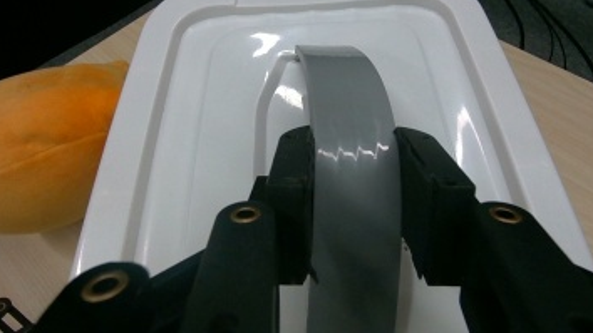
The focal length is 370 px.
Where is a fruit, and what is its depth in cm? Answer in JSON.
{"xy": [34, 149], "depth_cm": 21.1}
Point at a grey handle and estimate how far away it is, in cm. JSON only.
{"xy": [354, 183], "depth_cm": 9.2}
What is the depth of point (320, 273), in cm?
9.0
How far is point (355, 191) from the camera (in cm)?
9.1
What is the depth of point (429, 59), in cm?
20.9
